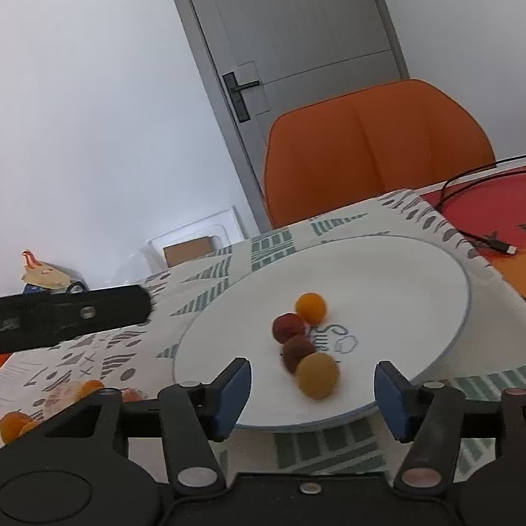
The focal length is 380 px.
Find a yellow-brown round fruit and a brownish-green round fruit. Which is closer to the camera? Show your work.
Yellow-brown round fruit: pixel (318, 371), depth ≈ 21.7 cm
Brownish-green round fruit: pixel (298, 348), depth ≈ 24.8 cm
Comparison: 21.7 < 24.8
Answer: yellow-brown round fruit
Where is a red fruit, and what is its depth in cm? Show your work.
Pixel: (289, 325)
Endpoints: (272, 333), (303, 321)
Apparent span = √((303 - 272)² + (333 - 321)²) = 33 px
Physical span ≈ 2.4 cm
Depth = focal length · physical span / apparent span = 380 · 2.4 / 33 = 27.6 cm
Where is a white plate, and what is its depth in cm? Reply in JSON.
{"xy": [397, 297], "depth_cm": 27.6}
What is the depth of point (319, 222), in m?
0.513
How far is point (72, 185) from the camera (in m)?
1.585
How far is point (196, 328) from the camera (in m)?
0.288
